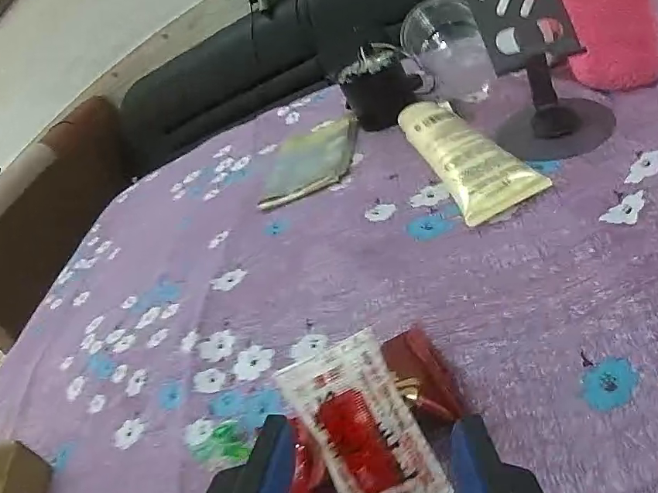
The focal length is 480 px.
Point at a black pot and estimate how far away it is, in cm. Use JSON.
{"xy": [377, 90], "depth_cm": 36.8}
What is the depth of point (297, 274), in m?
0.292
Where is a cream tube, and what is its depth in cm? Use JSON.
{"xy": [473, 159], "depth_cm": 26.5}
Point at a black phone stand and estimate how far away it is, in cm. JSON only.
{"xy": [540, 35], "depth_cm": 23.9}
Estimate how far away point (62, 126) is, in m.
1.382
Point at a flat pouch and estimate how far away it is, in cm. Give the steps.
Pixel: (312, 159)
Edge pixels: (265, 180), (357, 140)
Span in pixels = √((357 − 265)² + (180 − 140)²) = 100 px
Physical span ≈ 8.9 cm
Distance from the camera = focal length × physical span / span in pixels = 480 × 8.9 / 100 = 42.7 cm
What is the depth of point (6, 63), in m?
1.434
